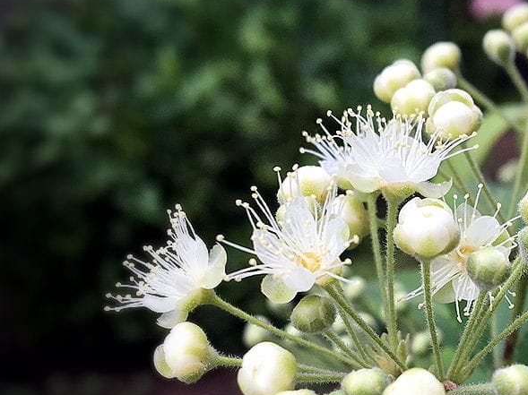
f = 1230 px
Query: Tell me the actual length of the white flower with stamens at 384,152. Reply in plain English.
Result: Measured along its longest side, the white flower with stamens at 384,152 is about 1.6 cm.
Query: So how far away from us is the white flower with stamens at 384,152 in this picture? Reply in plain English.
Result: In this image, the depth of the white flower with stamens at 384,152 is roughly 13.0 cm.
